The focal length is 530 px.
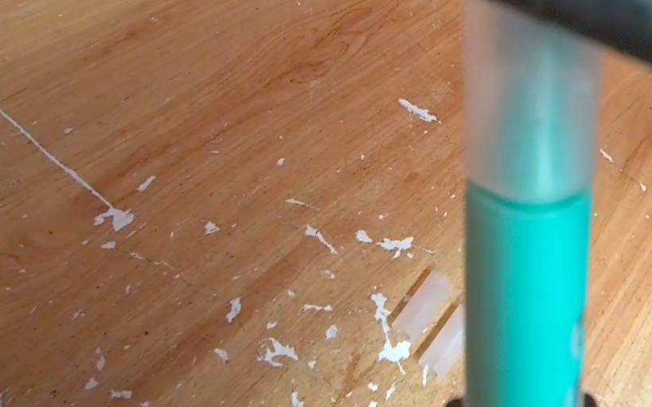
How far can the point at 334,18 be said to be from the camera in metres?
0.394

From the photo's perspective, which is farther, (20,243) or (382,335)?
(20,243)

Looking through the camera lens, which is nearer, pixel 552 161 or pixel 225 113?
pixel 552 161

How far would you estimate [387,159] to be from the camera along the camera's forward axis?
0.348 meters

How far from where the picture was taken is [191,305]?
0.317 m

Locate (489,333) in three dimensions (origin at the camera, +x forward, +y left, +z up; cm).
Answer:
(5.9, -1.8, -1.4)

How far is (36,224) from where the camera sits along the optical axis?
0.337 m

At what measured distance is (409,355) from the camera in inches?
11.87

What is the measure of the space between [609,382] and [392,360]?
0.125 metres

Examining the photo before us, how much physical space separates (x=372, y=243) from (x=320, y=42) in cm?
14.3

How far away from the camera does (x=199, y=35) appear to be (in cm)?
38.6

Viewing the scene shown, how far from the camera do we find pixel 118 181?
1.134 feet

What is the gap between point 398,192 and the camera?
339mm

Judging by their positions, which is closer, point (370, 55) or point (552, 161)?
point (552, 161)

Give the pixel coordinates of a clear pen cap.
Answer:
(538, 74)

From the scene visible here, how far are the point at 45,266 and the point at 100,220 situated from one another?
2.8cm

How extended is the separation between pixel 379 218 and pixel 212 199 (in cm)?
9.2

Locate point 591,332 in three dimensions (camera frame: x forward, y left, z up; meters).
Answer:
(0.301, -0.155, -0.074)
